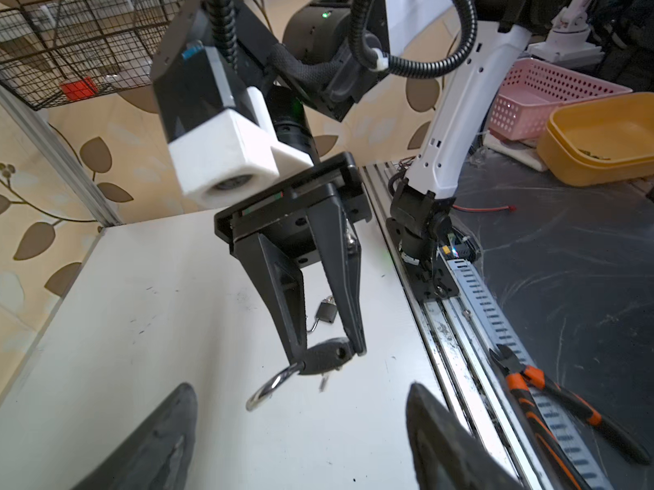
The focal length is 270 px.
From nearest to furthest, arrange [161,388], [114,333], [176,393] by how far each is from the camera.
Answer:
[176,393] → [161,388] → [114,333]

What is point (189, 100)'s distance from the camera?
9.3 centimetres

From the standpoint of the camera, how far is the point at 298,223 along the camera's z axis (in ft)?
0.563

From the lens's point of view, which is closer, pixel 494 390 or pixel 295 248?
pixel 295 248

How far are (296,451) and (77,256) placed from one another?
0.685 meters

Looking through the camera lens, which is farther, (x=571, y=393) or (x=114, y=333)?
(x=114, y=333)

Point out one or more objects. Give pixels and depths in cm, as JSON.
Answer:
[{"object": "white worktop", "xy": [165, 297], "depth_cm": 52.6}, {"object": "dark padlock", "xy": [318, 360], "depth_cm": 14.1}]

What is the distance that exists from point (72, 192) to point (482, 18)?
0.895 m

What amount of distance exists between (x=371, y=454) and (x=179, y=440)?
0.342m

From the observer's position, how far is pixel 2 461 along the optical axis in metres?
0.357

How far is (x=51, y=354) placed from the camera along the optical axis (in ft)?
1.513

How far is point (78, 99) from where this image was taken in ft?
1.429

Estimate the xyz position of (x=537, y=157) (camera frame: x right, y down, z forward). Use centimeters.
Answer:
(48.6, -19.2, 68.6)

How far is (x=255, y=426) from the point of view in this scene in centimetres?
37.1

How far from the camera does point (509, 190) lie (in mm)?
638

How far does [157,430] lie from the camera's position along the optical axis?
68 mm

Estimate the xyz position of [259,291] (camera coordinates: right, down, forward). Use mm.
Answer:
(-41, 26, 162)

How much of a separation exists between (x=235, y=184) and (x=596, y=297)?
577mm
